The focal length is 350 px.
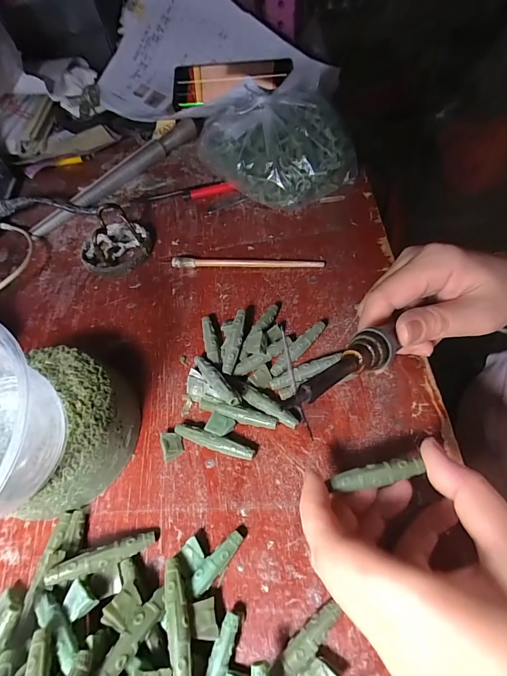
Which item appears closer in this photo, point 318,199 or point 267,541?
point 267,541

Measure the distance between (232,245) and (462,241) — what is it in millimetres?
1539

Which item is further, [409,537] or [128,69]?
[128,69]

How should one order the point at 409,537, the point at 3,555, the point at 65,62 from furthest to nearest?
1. the point at 65,62
2. the point at 3,555
3. the point at 409,537

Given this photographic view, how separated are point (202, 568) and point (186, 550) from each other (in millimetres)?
13

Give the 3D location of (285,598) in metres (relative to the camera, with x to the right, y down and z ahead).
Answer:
(0.017, 0.139, 0.183)

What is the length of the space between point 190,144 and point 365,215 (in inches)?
10.13

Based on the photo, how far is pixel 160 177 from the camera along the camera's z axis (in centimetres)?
41.8

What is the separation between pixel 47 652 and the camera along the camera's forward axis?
0.501ft

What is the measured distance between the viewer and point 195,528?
0.206 meters

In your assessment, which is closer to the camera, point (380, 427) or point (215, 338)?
point (380, 427)

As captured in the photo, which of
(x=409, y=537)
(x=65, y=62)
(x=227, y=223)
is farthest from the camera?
(x=65, y=62)

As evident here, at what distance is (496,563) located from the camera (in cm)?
13.5

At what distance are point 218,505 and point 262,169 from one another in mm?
297

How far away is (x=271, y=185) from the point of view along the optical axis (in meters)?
0.341

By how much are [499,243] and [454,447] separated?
167.5 centimetres

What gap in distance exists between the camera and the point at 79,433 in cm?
20.5

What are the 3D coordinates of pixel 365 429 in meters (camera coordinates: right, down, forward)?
(0.074, 0.061, 0.228)

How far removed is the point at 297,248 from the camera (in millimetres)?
330

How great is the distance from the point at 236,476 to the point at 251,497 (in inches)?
0.64

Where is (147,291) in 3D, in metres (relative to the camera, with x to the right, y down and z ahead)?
(-0.098, -0.043, 0.321)

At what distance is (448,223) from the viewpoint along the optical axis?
4.784 ft

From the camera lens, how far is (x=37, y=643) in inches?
6.05
